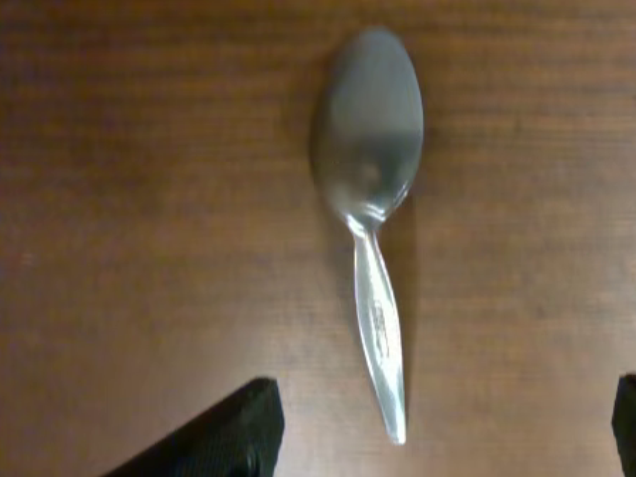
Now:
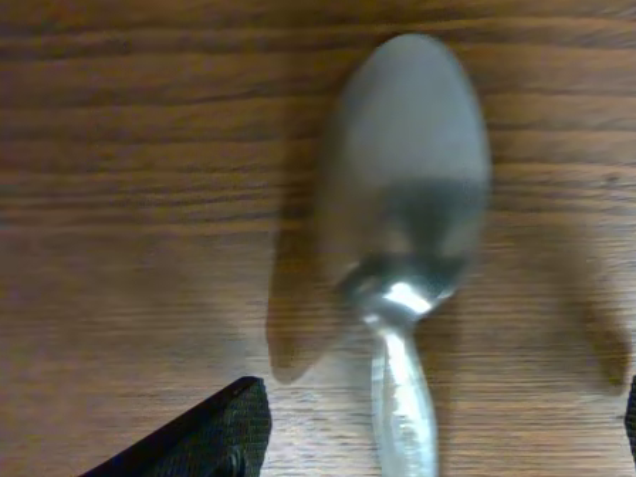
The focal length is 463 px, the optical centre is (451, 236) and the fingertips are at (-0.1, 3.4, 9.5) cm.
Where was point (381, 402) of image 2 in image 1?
[360, 287]
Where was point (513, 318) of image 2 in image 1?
[454, 232]
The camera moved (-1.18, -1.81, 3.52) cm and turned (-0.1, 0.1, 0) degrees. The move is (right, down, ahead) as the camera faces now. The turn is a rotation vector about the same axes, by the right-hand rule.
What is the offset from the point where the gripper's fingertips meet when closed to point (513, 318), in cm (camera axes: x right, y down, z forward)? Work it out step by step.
Match in image 1: (454, 232)
Lens distortion: small
Without the rotation = (454, 232) rotated by (0.1, -0.1, 0) degrees = (453, 231)
Parallax in y = 231 − 318 = -87 px
Pixels from centre = 231 − 236 = -5 px
Depth = (focal length × move down − pixels from centre × move ahead) / parallax = (463 × (-1.81) − (-5) × 3.52) / (-87) = (-838.03 − (-17.6)) / (-87) = -820.43 / (-87) = 9.4 cm
Right of the camera = (x − centre x) × depth / focal length = (513 − 451) × 9.4 / 463 = 1.3 cm
Down from the camera = (y − centre y) × depth / focal length = (318 − 236) × 9.4 / 463 = 1.7 cm
Offset = (right, down, depth) − fingertips = (1.3, 1.7, 9.4) − (-0.1, 3.4, 9.5) = (1.4, -1.7, -0.1) cm
Is that point where the fingertips would close? maybe
